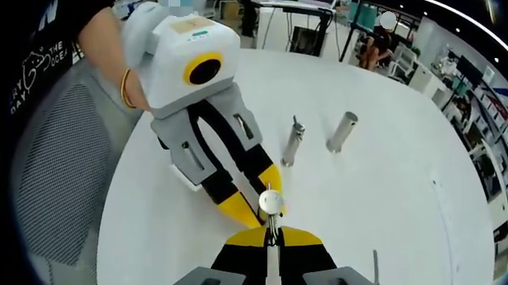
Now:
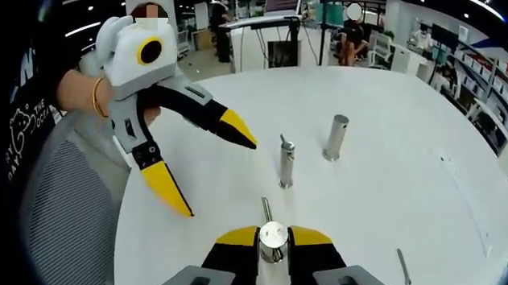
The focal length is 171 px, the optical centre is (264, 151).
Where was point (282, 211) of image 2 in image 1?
hidden
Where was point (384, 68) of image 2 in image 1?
[402, 81]
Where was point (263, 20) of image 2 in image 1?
[297, 6]
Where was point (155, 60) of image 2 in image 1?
moved
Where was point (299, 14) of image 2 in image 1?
[333, 8]
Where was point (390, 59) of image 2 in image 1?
[410, 74]
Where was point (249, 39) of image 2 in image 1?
[278, 20]
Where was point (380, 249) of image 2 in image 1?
[359, 245]
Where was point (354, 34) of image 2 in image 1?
[382, 41]
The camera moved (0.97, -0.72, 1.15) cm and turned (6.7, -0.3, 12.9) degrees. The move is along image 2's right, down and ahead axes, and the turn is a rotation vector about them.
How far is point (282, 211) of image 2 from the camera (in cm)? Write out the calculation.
Same point in image 1: hidden, so can't triangulate
Estimated depth ≈ 18.1 cm
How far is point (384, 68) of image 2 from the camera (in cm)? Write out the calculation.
Same point in image 1: (402, 81)
Lens distortion: too large to triangulate
Estimated depth ≈ 261.1 cm
